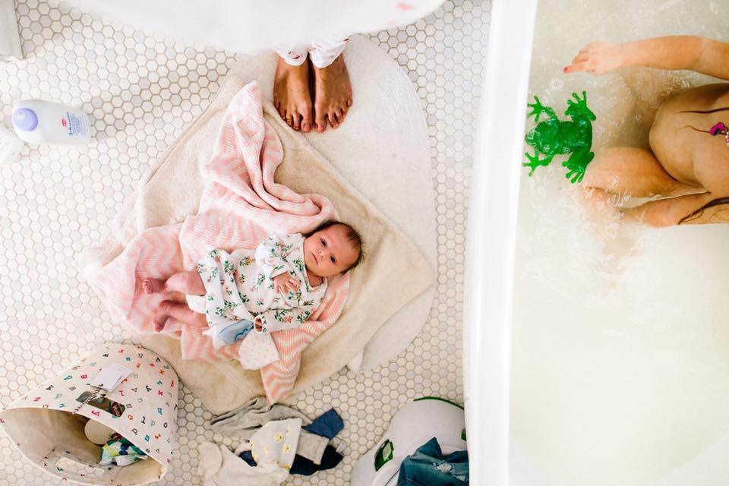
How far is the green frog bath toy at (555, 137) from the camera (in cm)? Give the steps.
Opposite edges: (573, 92), (573, 183)
Actual span ≈ 20.7 cm
Apparent span = 183 − 92 = 91 px
Focal length ≈ 530 px
Distance = focal length × actual span ÷ apparent span = 530 × 20.7 ÷ 91 = 120.6 cm
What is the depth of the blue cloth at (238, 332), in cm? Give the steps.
Opposite edges: (220, 339), (253, 323)
Actual span ≈ 9.6 cm
Apparent span = √((253 − 220)² + (339 − 323)²) = 37 px
Distance = focal length × actual span ÷ apparent span = 530 × 9.6 ÷ 37 = 137.5 cm
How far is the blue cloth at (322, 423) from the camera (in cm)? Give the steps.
Opposite edges: (306, 431), (335, 409)
Actual span ≈ 10.0 cm
Apparent span = √((335 − 306)² + (431 − 409)²) = 36 px
Distance = focal length × actual span ÷ apparent span = 530 × 10.0 ÷ 36 = 147.2 cm
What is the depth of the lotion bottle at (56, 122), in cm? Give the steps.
Opposite edges: (11, 121), (91, 122)
Actual span ≈ 19.2 cm
Apparent span = √((91 − 11)² + (122 − 121)²) = 80 px
Distance = focal length × actual span ÷ apparent span = 530 × 19.2 ÷ 80 = 127.2 cm
